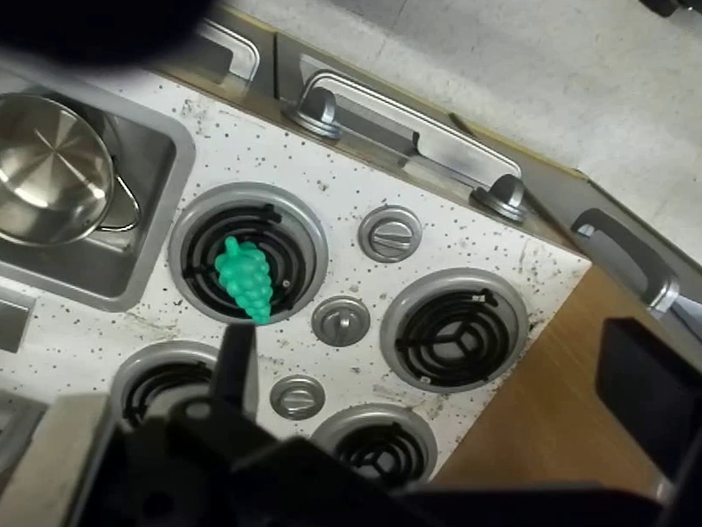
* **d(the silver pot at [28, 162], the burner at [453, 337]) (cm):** 40.7
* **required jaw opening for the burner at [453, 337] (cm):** 10.1
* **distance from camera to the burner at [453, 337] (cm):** 57.2
